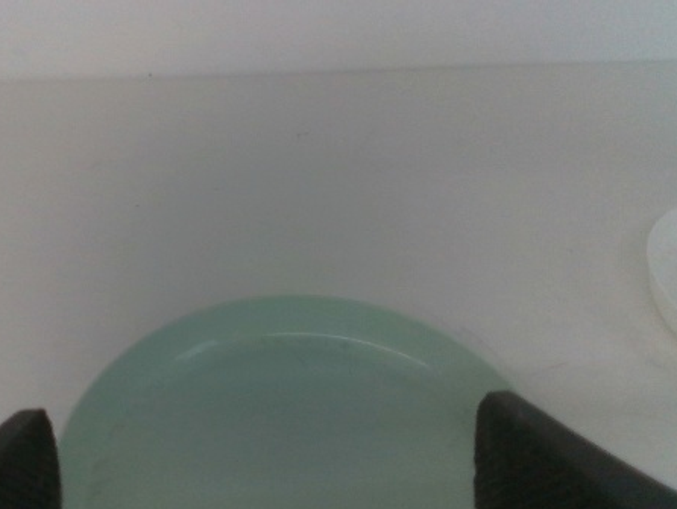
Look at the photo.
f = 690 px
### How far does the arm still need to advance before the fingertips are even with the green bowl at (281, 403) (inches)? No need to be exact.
6

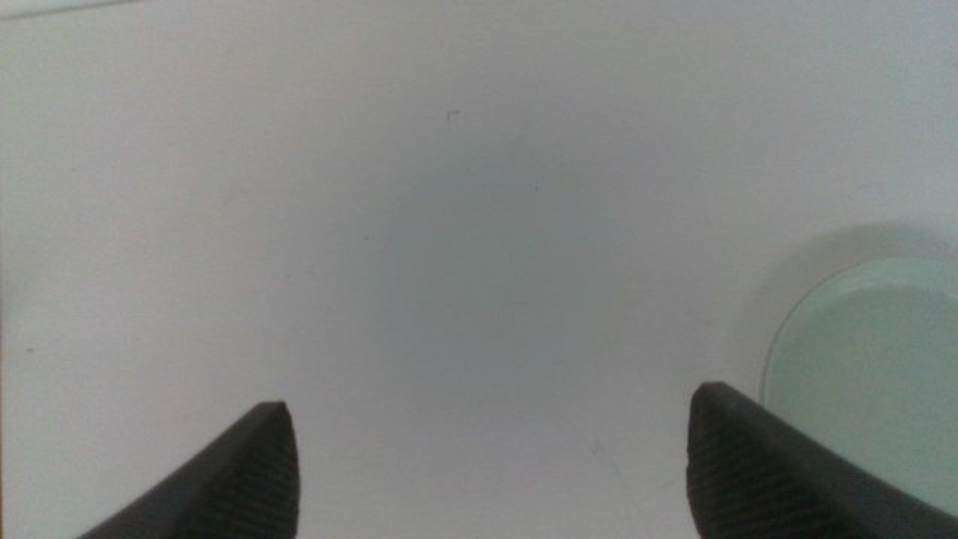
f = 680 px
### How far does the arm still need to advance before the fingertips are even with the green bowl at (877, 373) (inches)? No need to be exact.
9

